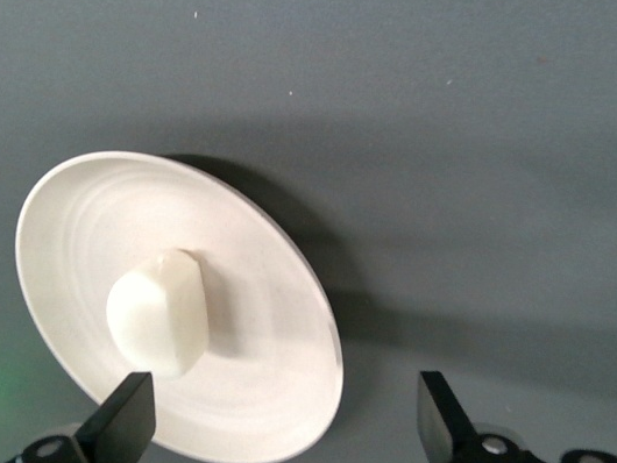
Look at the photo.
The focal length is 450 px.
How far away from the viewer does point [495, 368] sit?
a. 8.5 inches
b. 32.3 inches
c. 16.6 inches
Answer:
a
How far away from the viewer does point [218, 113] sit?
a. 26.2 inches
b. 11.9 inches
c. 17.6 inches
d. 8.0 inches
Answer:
d
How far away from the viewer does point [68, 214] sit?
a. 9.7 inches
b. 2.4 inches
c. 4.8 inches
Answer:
a
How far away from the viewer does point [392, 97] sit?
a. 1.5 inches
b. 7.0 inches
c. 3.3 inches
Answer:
b
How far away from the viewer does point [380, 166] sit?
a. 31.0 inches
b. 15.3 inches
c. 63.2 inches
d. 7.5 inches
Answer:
d
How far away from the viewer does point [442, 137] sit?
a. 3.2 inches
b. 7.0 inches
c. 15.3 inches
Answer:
b
